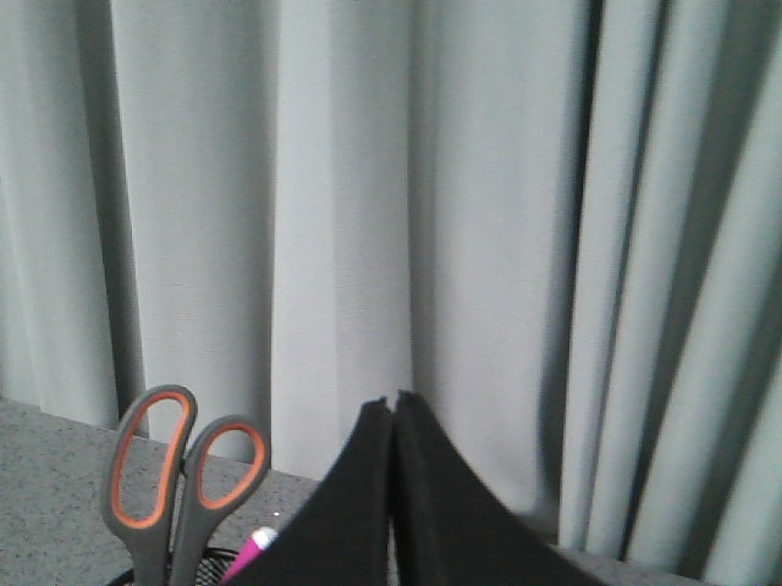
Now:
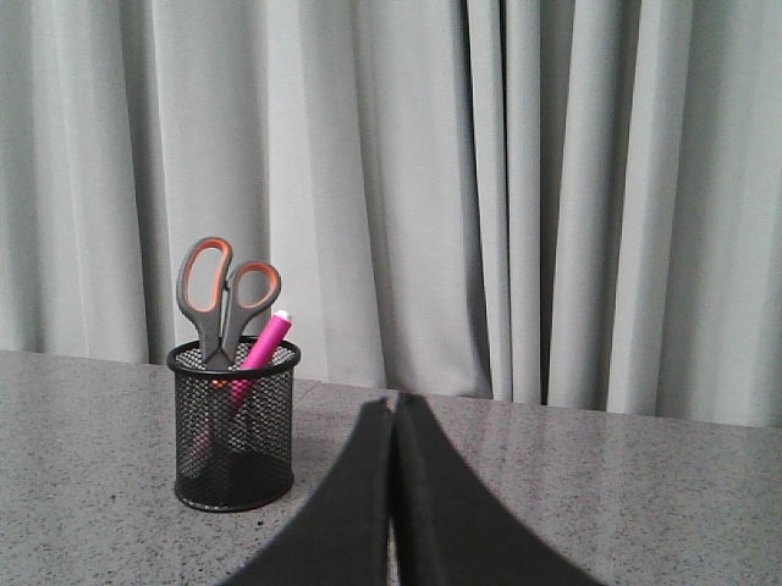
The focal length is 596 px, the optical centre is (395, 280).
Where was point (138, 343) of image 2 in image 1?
[103, 400]
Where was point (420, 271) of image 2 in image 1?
[477, 357]
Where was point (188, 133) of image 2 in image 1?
[158, 145]
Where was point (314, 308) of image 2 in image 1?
[328, 396]
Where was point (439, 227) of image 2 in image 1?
[510, 305]
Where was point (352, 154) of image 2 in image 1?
[394, 197]
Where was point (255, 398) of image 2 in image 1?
out of view
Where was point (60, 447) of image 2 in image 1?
out of view
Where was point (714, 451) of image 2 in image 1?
out of view
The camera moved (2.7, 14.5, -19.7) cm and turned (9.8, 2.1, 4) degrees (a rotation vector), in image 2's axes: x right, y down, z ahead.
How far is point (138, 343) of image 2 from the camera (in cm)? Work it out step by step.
Match in image 1: (103, 400)
Lens distortion: small
With the camera's turn undone = (103, 400) rotated by (-9.8, -2.1, -4) degrees = (72, 537)
Parallax in y = 537 - 343 = 194 px
Pixels from centre = 537 - 280 = 257 px
Depth = (focal length * move down - pixels from centre * move ahead) / parallax = (596 * 14.5 - 257 * (-19.7)) / 194 = (8642 - (-5062.9)) / 194 = 13704.9 / 194 = 70.6 cm
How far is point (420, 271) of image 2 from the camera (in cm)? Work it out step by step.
Match in image 1: (477, 357)
Lens distortion: small
With the camera's turn undone = (477, 357) rotated by (-9.8, -2.1, -4) degrees = (466, 458)
Parallax in y = 458 - 271 = 187 px
Pixels from centre = 458 - 280 = 178 px
Depth = (focal length * move down - pixels from centre * move ahead) / parallax = (596 * 14.5 - 178 * (-19.7)) / 187 = (8642 - (-3506.6)) / 187 = 12148.6 / 187 = 65.0 cm
